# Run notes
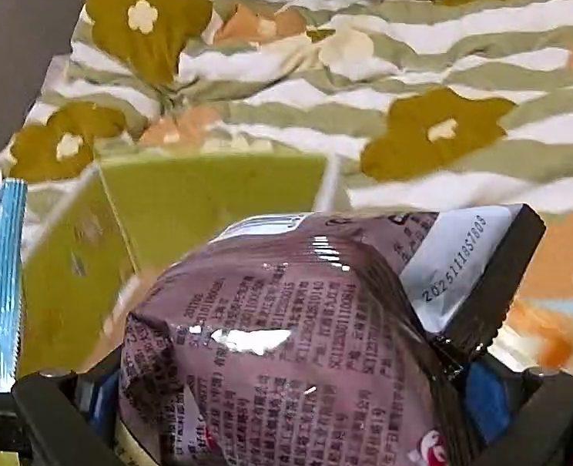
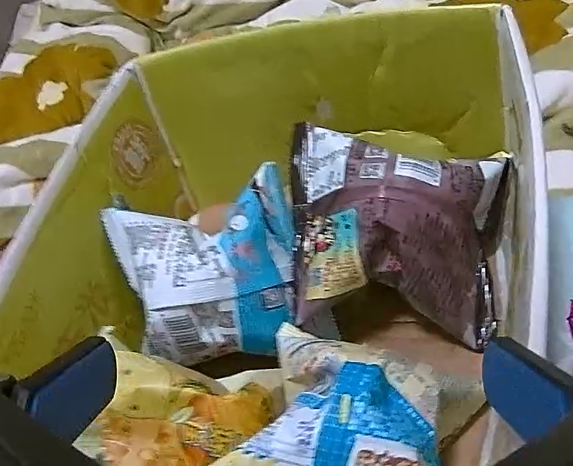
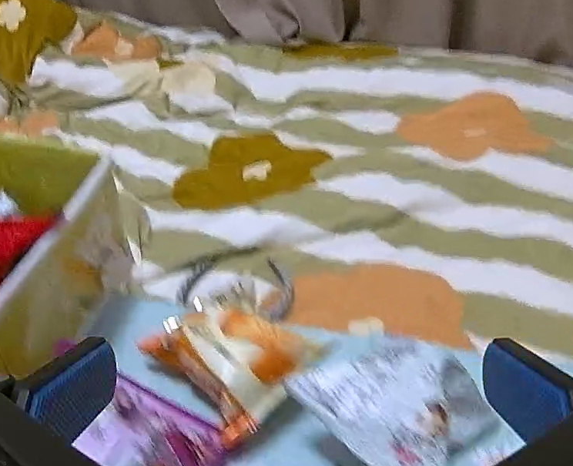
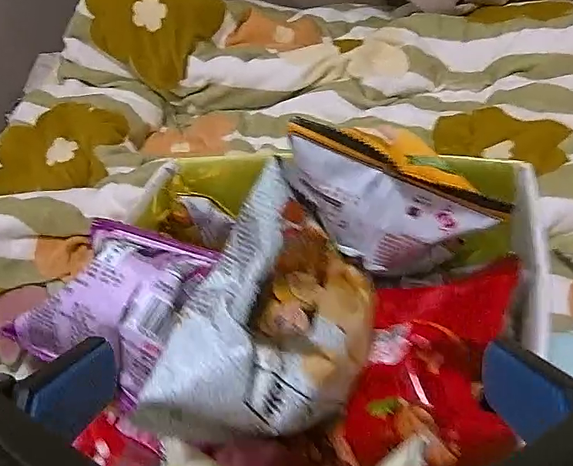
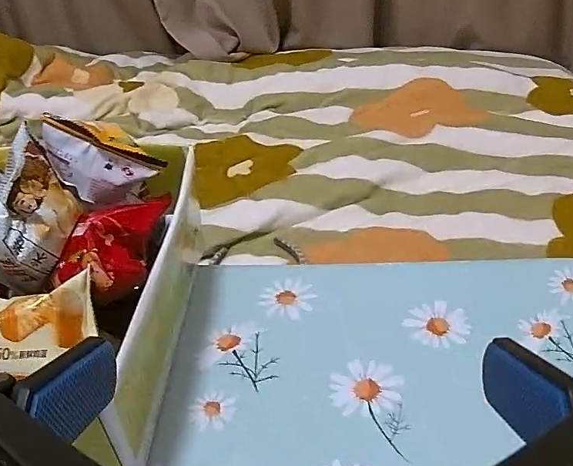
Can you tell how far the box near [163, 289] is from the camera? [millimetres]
421 mm.
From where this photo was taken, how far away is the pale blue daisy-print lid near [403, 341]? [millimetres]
499 mm.
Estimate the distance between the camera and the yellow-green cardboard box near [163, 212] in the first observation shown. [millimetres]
536 mm.
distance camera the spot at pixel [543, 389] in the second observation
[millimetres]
100 mm.
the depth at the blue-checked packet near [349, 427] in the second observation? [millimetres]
209 mm.
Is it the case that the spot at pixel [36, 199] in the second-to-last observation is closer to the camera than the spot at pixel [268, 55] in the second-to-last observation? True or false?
True.
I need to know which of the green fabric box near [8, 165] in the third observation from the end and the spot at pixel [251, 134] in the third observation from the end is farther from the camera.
The spot at pixel [251, 134] in the third observation from the end.
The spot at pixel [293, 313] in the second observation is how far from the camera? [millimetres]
311 mm.
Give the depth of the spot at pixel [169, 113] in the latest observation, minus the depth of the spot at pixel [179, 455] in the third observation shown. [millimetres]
922 mm.
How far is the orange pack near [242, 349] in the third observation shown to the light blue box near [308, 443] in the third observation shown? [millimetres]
81 mm.
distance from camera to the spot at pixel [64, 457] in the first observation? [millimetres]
69 mm.
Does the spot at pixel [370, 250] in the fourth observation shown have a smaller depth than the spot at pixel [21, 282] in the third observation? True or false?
True.
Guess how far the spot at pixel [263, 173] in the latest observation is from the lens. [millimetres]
1044 mm.
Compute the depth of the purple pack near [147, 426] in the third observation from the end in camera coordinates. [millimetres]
321 mm.
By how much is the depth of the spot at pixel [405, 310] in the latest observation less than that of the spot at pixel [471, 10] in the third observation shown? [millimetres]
814 mm.
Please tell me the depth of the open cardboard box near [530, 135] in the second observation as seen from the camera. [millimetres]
227 mm.
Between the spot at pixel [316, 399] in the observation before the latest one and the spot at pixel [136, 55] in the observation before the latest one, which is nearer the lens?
The spot at pixel [316, 399] in the observation before the latest one.
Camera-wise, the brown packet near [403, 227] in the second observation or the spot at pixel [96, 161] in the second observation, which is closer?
The brown packet near [403, 227] in the second observation.
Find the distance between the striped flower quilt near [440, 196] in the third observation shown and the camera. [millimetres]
875 mm.
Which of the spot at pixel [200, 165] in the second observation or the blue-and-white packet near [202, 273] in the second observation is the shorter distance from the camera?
The blue-and-white packet near [202, 273] in the second observation.
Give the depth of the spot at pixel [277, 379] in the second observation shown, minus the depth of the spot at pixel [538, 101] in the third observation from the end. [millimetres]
-764 mm.
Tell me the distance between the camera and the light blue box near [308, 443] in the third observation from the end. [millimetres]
378 mm.
